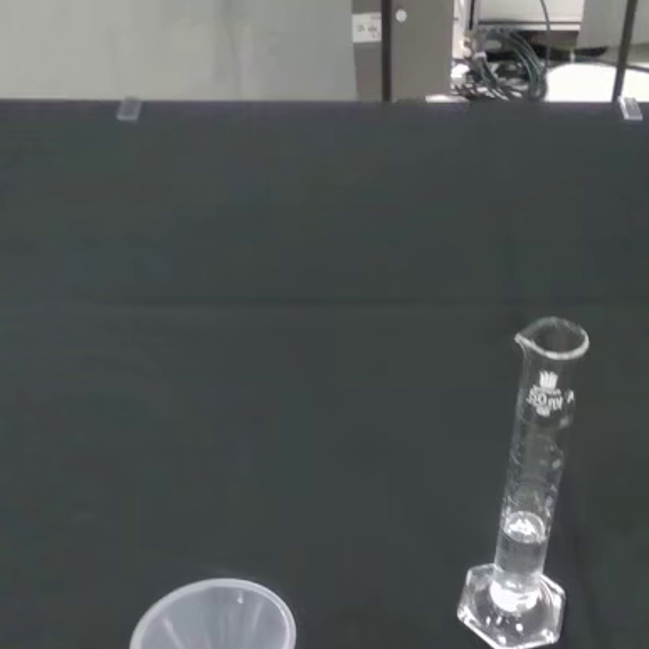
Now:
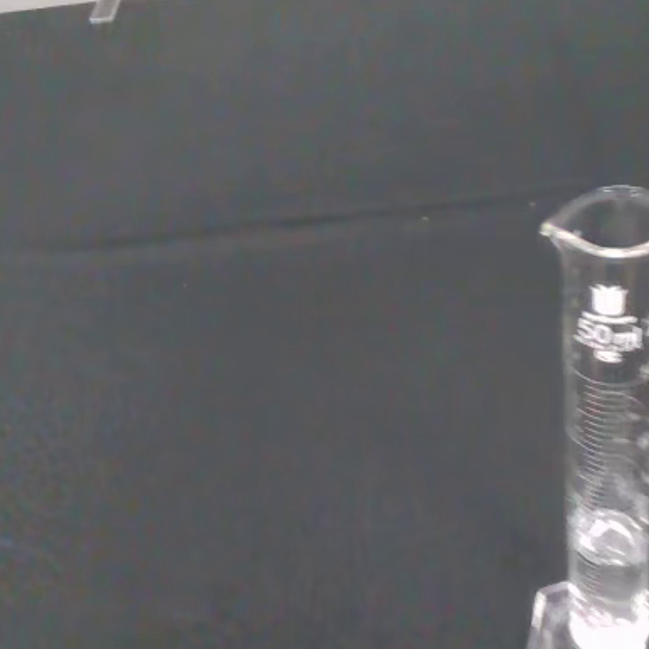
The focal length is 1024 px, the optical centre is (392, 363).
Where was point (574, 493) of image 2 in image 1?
[508, 496]
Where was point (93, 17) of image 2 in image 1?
[119, 114]
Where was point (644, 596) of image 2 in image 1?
[539, 574]
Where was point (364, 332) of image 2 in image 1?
[346, 387]
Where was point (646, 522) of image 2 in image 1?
[549, 516]
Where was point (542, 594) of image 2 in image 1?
[471, 571]
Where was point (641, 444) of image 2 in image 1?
[553, 466]
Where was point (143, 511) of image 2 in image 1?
[189, 499]
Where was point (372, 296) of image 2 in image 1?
[351, 362]
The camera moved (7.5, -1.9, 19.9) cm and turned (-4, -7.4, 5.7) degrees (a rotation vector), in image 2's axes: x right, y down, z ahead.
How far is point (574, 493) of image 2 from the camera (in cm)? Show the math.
In image 1: (508, 496)
Lens distortion: small
Corrected for the turn = (508, 496) rotated by (4, 7.4, -5.7) degrees = (653, 407)
Shift in y = 407 - 493 = -86 px
Pixels from centre = 407 - 363 = 44 px
Depth = (focal length × move down - pixels from centre × move ahead) / shift = (1024 × (-1.9) - 44 × 19.9) / (-86) = (-1945.6 - 875.6) / (-86) = -2821.2 / (-86) = 32.8 cm
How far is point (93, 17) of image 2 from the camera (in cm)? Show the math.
In image 1: (119, 114)
Lens distortion: small
Corrected for the turn = (119, 114) rotated by (4, 7.4, -5.7) degrees = (226, 67)
Shift in x = 226 - 93 = 133 px
Pixels from centre = 226 - 392 = -166 px
Depth = (focal length × move right - pixels from centre × move ahead) / shift = (1024 × 7.5 - (-166) × 19.9) / 133 = (7680 - (-3303.4)) / 133 = 10983.4 / 133 = 82.6 cm
